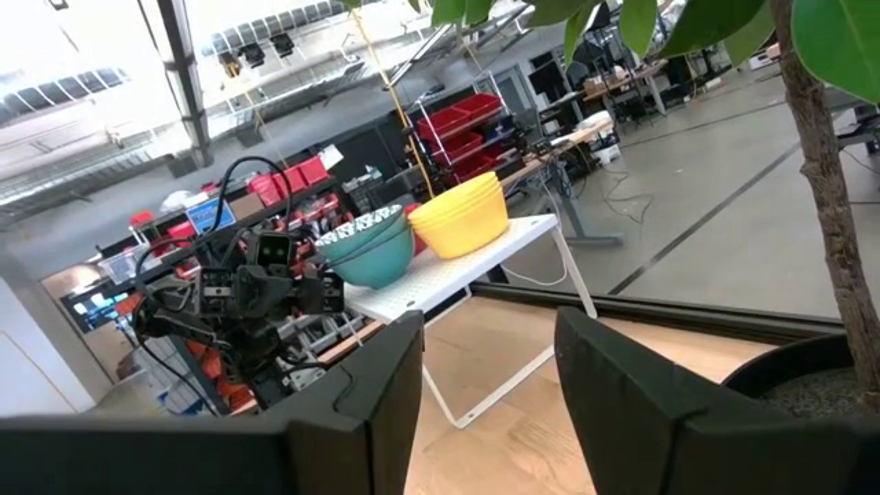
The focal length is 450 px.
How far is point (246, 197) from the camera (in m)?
2.280
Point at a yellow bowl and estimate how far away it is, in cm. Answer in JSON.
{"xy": [472, 228], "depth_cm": 49.9}
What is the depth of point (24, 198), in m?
3.940
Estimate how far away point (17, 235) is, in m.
4.321
